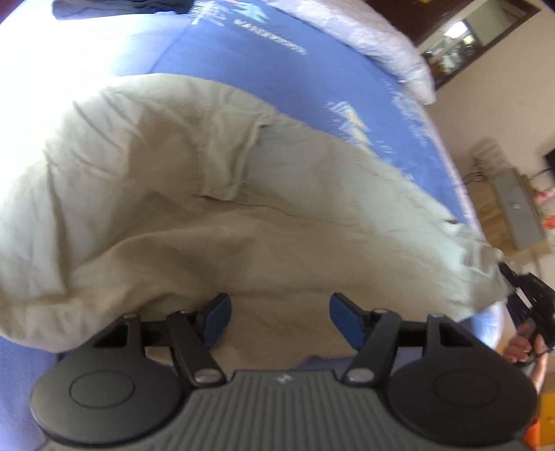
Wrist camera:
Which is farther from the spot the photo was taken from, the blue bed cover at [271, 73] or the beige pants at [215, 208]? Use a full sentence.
Of the blue bed cover at [271, 73] and the beige pants at [215, 208], the one with the larger depth is the blue bed cover.
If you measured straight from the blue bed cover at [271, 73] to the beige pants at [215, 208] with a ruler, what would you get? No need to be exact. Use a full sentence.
The blue bed cover at [271, 73] and the beige pants at [215, 208] sit about 11 inches from each other.
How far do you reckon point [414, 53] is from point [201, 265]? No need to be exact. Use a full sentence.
The direct distance between point [414, 53] and point [201, 265] works out to 41 inches.
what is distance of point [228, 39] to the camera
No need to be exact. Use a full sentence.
Point [228, 39] sits 13 inches from the camera.
